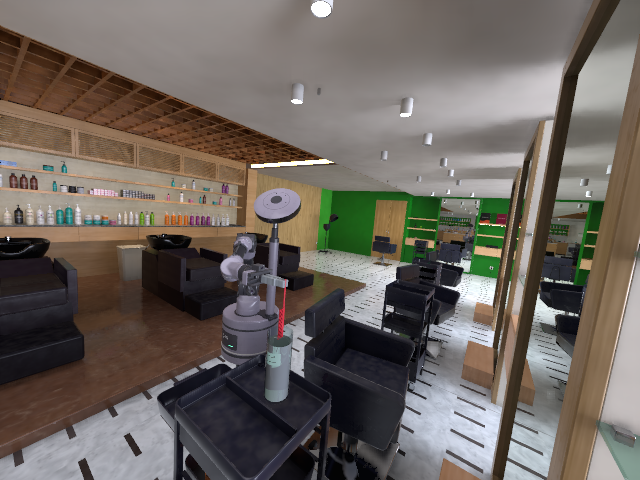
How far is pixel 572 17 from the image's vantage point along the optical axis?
3.216ft

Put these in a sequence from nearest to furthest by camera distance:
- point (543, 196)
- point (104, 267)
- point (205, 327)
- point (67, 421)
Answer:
point (543, 196)
point (67, 421)
point (205, 327)
point (104, 267)

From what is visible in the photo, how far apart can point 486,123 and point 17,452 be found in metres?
3.909

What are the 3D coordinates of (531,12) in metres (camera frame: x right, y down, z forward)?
(0.849, -0.914, 0.973)

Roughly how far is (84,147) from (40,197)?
1005 mm

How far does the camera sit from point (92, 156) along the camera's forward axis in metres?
3.955

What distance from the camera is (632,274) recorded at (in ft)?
1.477

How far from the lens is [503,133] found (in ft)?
7.336

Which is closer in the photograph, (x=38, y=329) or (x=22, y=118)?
(x=38, y=329)

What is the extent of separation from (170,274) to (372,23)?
134.41 inches

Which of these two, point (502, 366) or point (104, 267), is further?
point (104, 267)

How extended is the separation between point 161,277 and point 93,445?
223.3 centimetres

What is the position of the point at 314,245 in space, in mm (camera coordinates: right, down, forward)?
(-223, 223, 9805)

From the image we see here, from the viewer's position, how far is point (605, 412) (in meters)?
0.476

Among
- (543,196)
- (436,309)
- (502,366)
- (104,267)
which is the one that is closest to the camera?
(543,196)

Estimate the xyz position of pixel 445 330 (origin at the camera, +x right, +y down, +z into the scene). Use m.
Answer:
(1.793, 1.293, 3.461)

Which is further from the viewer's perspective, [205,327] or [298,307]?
[298,307]

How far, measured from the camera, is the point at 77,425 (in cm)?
159.2

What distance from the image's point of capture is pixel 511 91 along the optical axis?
154.3cm

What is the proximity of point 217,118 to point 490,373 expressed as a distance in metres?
4.404

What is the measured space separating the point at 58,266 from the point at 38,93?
2191 millimetres

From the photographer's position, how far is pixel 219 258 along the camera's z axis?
3610mm

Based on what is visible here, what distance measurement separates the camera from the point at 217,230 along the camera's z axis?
229.54 inches
